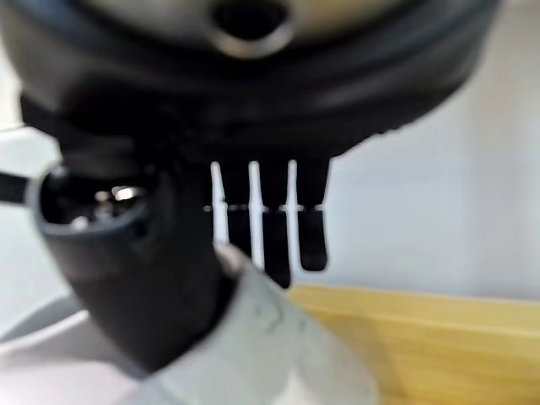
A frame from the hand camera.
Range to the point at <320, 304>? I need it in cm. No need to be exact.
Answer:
22 centimetres.
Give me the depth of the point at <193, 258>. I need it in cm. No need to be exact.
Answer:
7 centimetres.
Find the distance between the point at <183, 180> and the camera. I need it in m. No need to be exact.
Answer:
0.07 metres.
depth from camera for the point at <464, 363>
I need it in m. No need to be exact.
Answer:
0.17 metres.
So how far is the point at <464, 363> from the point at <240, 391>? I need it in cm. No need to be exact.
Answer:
18 centimetres.
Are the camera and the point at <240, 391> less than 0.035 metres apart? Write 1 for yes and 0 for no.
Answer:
0
